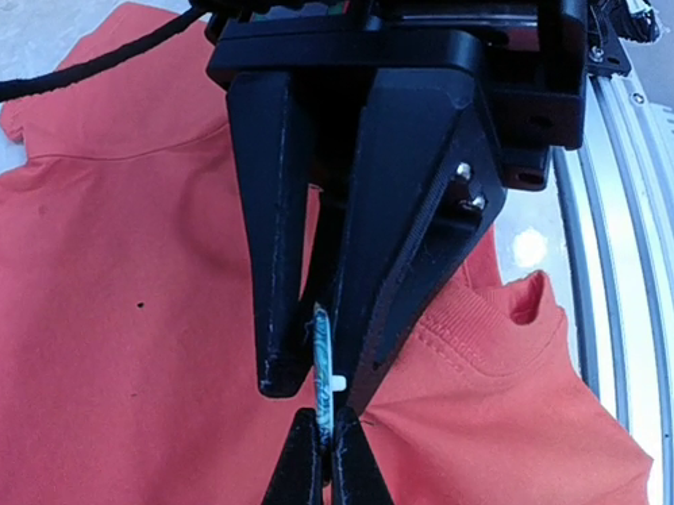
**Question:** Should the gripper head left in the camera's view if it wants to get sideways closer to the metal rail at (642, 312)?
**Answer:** no

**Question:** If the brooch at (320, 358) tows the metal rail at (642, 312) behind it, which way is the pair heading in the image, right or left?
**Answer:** left

